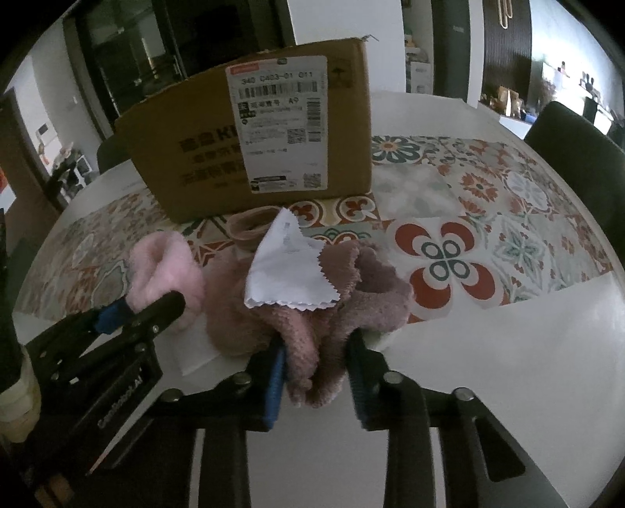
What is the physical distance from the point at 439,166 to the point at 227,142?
0.802 feet

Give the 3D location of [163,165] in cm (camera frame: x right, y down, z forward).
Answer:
(-14.8, -10.1, 18.4)

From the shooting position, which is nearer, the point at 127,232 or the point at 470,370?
the point at 470,370

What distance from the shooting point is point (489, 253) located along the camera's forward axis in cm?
17.2

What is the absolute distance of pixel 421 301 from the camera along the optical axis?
15.9 cm

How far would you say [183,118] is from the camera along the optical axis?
149 mm

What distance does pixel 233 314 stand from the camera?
14.6 cm

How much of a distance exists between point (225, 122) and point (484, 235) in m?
0.248

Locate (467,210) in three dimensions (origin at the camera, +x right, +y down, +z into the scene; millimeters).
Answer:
(153, -59, 204)

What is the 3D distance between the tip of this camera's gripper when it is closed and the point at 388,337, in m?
0.043

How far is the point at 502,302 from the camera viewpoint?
0.145m

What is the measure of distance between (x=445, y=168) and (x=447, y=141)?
0.314 ft

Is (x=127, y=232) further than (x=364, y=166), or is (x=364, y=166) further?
(x=127, y=232)

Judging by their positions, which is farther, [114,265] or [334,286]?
[114,265]

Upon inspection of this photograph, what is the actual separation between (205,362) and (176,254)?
81mm

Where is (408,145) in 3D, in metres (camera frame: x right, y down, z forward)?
(0.131, -0.175, 0.292)

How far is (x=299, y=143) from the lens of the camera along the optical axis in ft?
0.597

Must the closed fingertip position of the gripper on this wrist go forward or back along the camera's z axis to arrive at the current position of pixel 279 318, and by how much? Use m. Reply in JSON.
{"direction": "back", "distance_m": 0.019}

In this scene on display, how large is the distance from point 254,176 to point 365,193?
110 millimetres

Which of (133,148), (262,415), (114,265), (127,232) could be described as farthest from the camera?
(127,232)

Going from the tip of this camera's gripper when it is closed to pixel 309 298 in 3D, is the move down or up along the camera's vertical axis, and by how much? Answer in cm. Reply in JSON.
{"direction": "up", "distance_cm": 2.2}

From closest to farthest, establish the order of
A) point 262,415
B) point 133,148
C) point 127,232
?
1. point 262,415
2. point 133,148
3. point 127,232

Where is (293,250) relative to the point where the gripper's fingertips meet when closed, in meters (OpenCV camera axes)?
(-0.017, -0.049, 0.038)

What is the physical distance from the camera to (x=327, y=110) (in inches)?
6.19

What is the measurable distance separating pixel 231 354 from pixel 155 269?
0.083 metres

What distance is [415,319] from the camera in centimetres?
15.2

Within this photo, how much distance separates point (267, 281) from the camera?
13.3 cm
